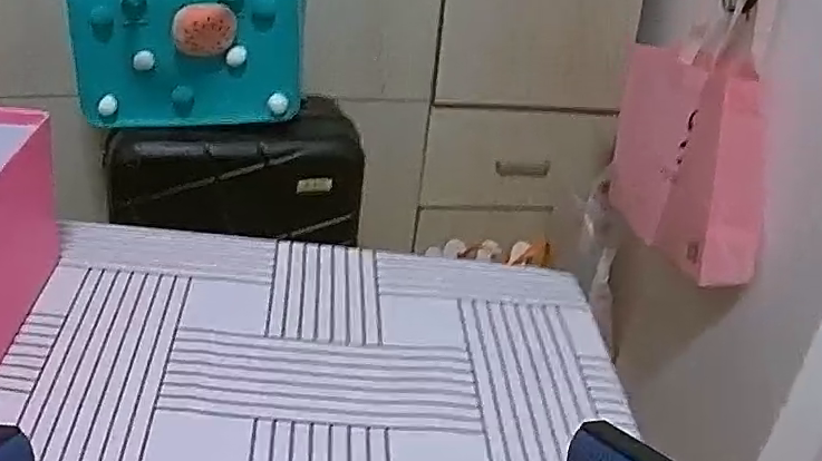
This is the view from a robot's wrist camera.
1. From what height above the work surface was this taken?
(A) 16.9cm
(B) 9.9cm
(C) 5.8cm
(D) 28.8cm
D
